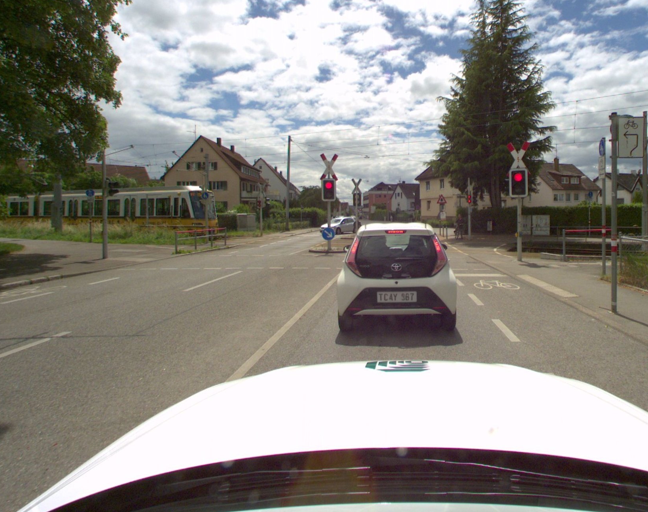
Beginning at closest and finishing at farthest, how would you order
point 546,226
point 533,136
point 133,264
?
point 133,264 → point 546,226 → point 533,136

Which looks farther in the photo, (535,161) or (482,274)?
(535,161)

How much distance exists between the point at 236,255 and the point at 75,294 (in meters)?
7.81

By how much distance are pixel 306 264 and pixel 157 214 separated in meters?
19.6

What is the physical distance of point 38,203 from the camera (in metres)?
37.1

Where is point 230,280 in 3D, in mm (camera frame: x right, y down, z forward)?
(-2204, 561, 10233)

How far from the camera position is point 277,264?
1348cm

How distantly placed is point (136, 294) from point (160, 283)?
1.35 meters

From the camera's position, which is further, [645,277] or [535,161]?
[535,161]

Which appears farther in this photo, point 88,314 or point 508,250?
point 508,250

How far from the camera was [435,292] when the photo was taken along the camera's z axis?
16.1 feet

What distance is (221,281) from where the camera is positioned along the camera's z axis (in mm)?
10128

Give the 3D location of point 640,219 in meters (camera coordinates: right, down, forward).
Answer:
(19.50, -2.11, 20.57)

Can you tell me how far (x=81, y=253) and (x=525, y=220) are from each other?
80.5ft

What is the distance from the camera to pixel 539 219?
23704mm

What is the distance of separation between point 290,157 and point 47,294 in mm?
33385

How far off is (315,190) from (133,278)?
62763 millimetres

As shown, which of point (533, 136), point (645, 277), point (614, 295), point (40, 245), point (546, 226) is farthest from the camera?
point (533, 136)

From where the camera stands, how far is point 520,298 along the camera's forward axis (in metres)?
6.71

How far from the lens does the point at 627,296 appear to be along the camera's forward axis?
6252 mm

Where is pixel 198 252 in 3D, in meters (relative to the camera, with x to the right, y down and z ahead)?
(-5.55, -0.24, 18.96)

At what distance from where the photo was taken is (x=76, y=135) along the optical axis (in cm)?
1731

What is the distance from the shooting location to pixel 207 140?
58467 mm
